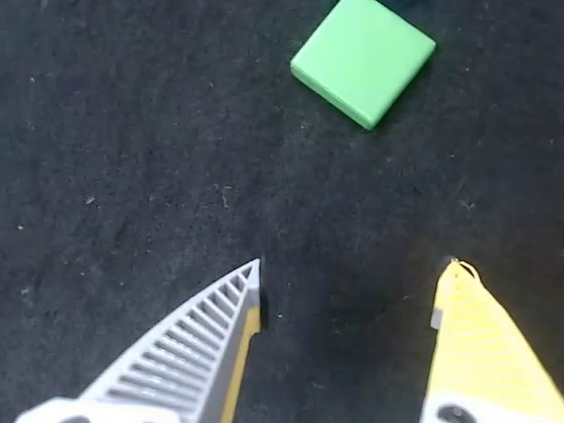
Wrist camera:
Question: the green square, width
A rough figure will do. Answer in a sentence.
Answer: It's about 4 cm across.

Question: What's the depth to the green square? A rough figure will do. Answer in a sentence.
Answer: The green square sits about 15 cm away.

